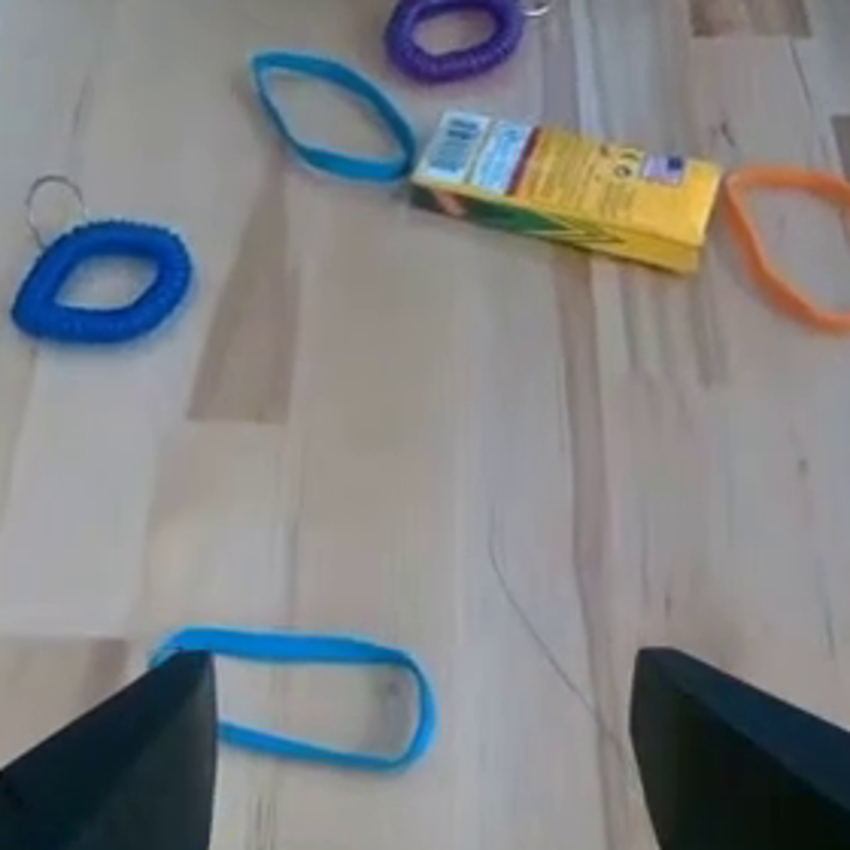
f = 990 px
[request] In the image, which direction should the blue coil seen at (65, 323) be nudged to increase its distance from the purple coil seen at (490, 56), left or right?
[reply] Left.
[request] After swapping the blue coil seen at (65, 323) with the purple coil seen at (490, 56), is the purple coil seen at (490, 56) on the left or right side of the blue coil seen at (65, 323), as seen by the camera?
[reply] Left.
[request] In pixel coordinates with the origin at the top-left and y increasing downward, which has the smaller y value: the blue coil seen at (65, 323) or the purple coil seen at (490, 56)?
[reply] The purple coil.
